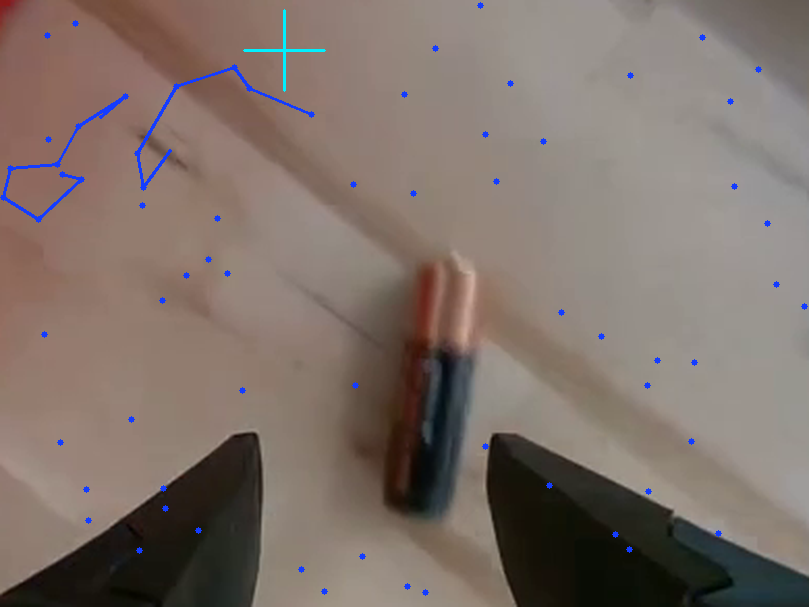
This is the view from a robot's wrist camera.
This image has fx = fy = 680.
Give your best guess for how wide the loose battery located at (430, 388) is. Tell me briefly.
Roughly 1.3 cm.
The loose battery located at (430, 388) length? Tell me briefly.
5.3 cm, roughly.
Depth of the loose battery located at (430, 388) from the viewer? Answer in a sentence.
Its depth is about 12.9 cm.
